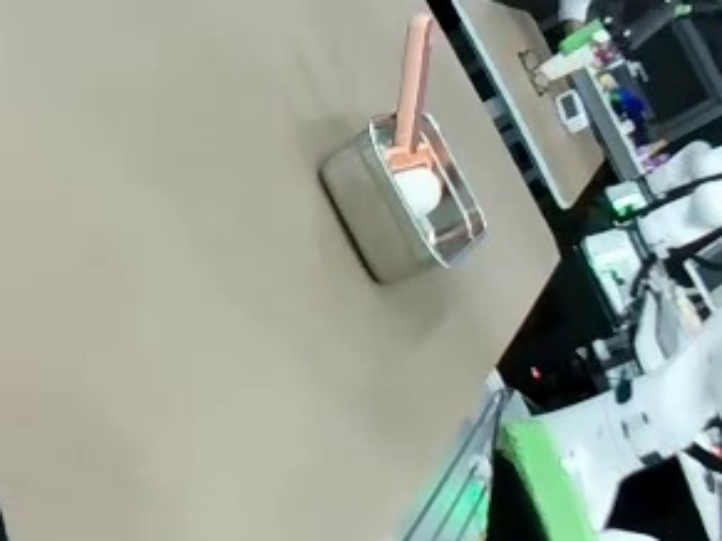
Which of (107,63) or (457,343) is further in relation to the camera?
(457,343)

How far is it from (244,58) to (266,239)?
167 millimetres

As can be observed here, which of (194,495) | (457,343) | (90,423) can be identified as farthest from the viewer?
(457,343)

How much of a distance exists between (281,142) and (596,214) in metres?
1.930

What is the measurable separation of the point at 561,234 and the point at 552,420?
1.031 m

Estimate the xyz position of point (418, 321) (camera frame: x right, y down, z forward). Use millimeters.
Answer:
(47, 41, 728)

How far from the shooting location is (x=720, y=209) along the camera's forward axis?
7.063 feet

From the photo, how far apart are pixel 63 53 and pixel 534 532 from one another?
413 mm

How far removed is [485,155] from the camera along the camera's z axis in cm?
115.8

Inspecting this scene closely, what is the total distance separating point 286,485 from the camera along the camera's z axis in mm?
476

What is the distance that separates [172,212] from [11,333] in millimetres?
159

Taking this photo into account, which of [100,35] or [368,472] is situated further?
[368,472]

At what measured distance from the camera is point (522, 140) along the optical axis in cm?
213.8

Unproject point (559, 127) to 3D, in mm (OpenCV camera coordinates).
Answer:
(574, -398, 2520)

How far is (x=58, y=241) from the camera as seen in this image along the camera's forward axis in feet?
1.307

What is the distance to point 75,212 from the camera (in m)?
0.419

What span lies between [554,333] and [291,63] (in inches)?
57.17

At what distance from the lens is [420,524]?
0.904 m

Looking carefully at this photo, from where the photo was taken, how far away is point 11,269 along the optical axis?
36.5 centimetres

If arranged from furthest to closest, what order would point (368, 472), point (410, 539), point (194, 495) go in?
point (410, 539)
point (368, 472)
point (194, 495)

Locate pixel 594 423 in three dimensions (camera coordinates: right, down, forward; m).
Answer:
(0.300, 0.195, 1.120)

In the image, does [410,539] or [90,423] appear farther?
[410,539]

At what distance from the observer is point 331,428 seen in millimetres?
541
